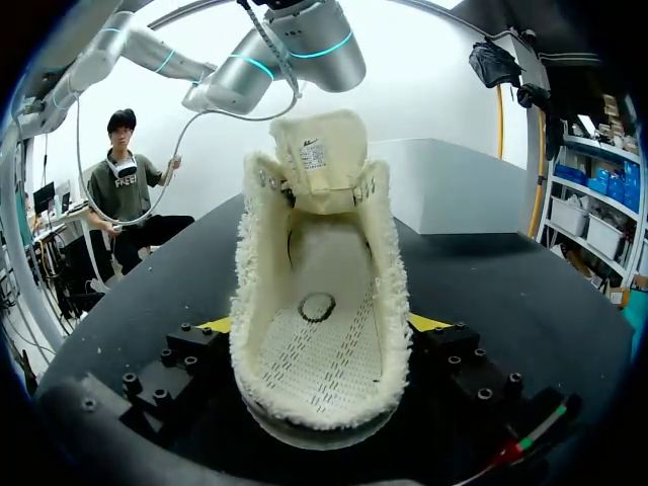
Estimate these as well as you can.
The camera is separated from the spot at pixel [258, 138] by 1.4m.
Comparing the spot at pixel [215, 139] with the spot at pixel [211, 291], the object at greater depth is the spot at pixel [215, 139].
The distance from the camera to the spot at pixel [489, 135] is 1.3m.
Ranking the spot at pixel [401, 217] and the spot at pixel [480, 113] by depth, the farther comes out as the spot at pixel [480, 113].
